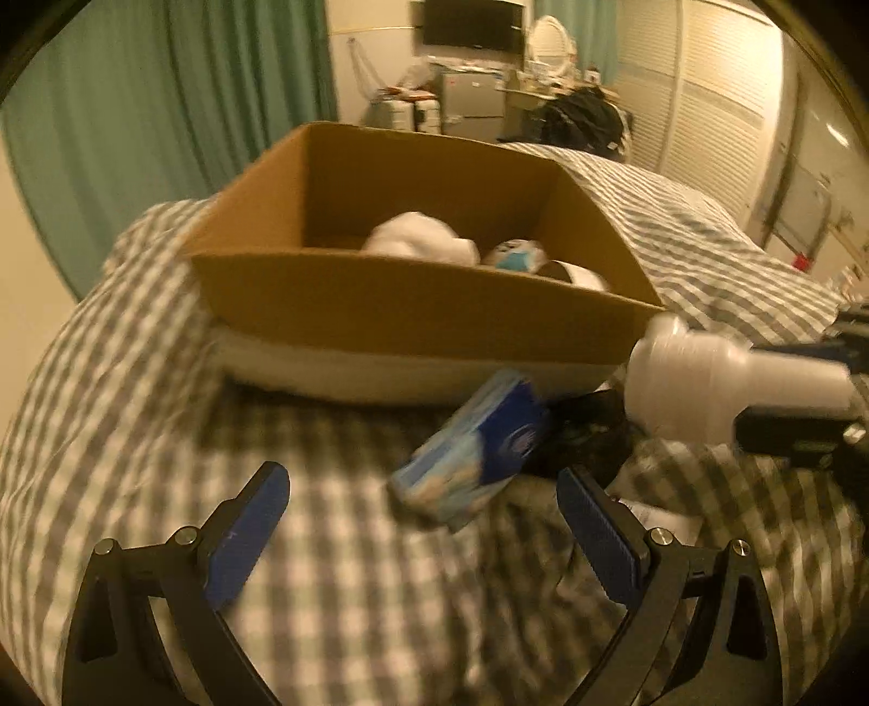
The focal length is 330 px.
<question>If one were laid flat on top of the other, which could completely hide the other from above, the blue tissue pack or the box at 318,317?</question>
<answer>the box</answer>
<question>Would making a life-size cutout of the box at 318,317 as large as the blue tissue pack really is require scaling it down?</question>
<answer>yes</answer>
